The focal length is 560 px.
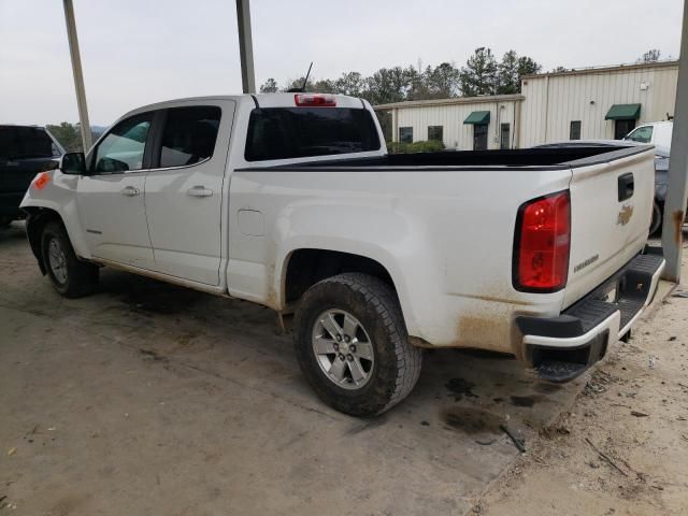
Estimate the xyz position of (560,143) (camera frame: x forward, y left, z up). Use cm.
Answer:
(842, -326, 173)

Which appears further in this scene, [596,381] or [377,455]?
[596,381]

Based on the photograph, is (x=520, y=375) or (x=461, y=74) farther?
(x=461, y=74)

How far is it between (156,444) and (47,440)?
0.61 meters

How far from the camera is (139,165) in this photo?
14.3 ft

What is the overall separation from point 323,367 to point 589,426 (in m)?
1.48

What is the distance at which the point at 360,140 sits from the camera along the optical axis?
14.9 feet

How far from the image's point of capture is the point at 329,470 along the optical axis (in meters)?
2.69

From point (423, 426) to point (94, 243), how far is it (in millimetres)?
3406

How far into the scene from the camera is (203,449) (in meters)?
2.89

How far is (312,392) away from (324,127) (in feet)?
6.44

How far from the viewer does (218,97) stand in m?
3.83

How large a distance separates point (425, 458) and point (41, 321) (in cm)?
384

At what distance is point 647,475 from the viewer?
8.45 ft

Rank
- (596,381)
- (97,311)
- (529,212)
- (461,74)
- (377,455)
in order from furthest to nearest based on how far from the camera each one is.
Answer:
(461,74)
(97,311)
(596,381)
(377,455)
(529,212)

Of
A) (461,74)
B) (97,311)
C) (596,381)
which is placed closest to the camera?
(596,381)

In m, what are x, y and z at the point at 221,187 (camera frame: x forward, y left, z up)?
(3.60, 0.79, 0.45)

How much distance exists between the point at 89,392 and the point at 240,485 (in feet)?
4.93

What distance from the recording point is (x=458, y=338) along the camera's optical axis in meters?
2.63

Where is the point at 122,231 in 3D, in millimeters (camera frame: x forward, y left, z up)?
(4570, 1816, 215)

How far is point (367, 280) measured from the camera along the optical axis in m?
2.99

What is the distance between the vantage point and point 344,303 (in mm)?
2975

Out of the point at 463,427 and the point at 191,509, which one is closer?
the point at 191,509
